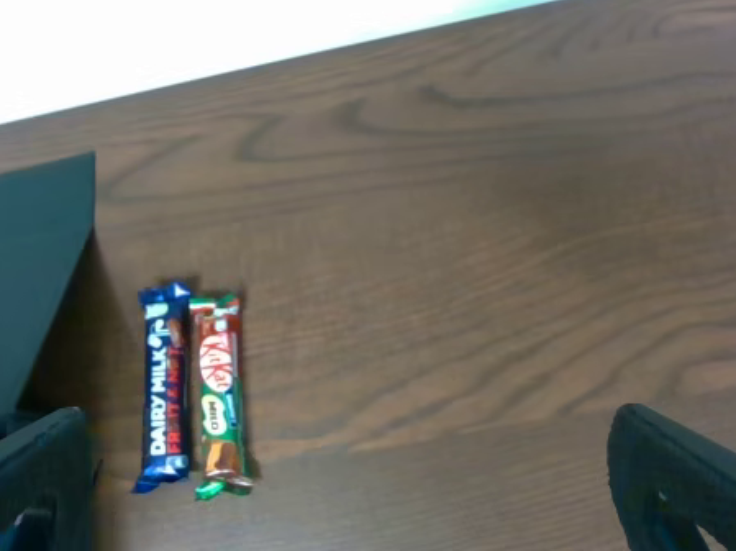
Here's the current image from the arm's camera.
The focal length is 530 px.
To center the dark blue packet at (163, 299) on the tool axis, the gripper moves 13.9 centimetres left and 12.9 centimetres down.
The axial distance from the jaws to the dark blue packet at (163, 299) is 28.2 centimetres.
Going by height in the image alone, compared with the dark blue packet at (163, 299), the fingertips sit lower.
